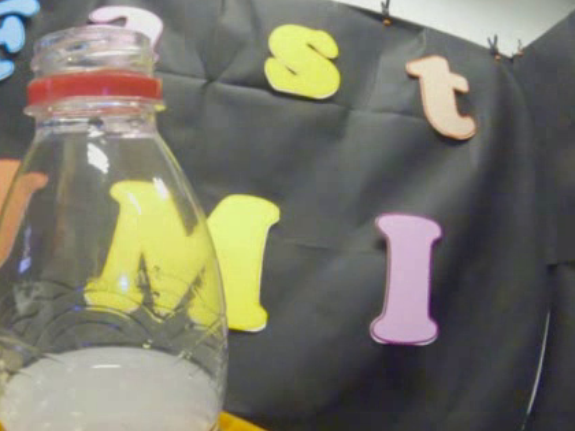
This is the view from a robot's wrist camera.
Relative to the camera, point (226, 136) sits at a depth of 36.9 in.
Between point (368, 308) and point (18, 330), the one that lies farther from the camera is point (368, 308).
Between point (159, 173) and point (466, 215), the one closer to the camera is point (159, 173).
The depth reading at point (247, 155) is 36.6 in.
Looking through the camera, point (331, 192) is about 36.7 in away.
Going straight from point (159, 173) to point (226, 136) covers 34.1 in.
